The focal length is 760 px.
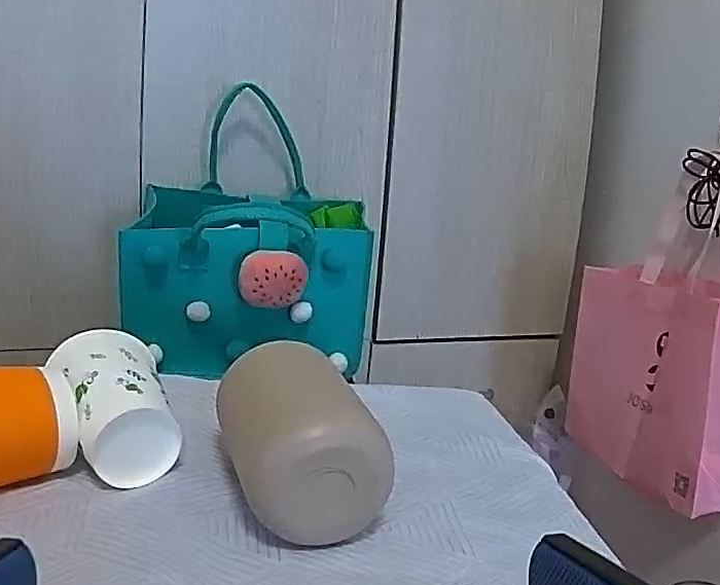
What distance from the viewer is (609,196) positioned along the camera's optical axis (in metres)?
1.218

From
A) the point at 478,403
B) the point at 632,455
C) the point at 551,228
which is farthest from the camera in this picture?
the point at 551,228

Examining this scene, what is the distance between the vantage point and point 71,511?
0.373 meters

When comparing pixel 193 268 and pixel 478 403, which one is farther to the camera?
pixel 193 268

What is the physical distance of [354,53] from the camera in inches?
42.14

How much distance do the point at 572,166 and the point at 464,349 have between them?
35.8 centimetres

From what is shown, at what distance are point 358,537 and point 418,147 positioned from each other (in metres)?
0.835

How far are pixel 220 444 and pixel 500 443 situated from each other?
0.191 meters

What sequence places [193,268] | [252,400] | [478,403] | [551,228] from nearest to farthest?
[252,400] < [478,403] < [193,268] < [551,228]

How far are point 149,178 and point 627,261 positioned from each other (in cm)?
73.0

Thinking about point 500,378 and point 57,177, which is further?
point 500,378

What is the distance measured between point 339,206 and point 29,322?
1.556ft

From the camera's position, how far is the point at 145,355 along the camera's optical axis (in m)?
0.459

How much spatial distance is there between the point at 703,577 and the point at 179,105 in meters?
0.951

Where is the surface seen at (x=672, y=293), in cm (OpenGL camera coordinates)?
(40.4, 0.6, -93.5)

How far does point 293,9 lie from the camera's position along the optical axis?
102.7 cm

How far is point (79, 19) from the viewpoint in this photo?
939 mm

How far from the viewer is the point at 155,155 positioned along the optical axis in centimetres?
102.7

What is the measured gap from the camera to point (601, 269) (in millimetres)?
1056

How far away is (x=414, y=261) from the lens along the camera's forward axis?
119.6cm

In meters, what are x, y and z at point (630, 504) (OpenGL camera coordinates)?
(0.413, -0.308, -1.074)

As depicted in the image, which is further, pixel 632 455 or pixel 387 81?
pixel 387 81

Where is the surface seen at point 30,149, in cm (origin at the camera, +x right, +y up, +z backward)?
(-44.4, 20.4, -96.8)
